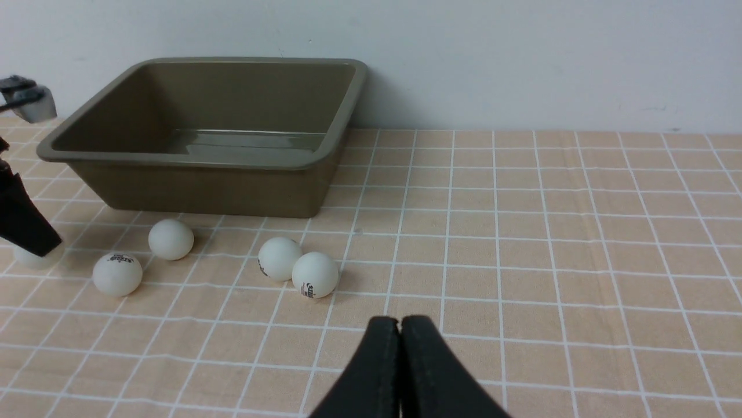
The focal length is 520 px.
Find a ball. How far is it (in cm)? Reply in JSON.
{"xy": [315, 274], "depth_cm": 44.3}
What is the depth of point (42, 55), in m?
0.703
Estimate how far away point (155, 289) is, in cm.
49.2
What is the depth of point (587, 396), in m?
0.374
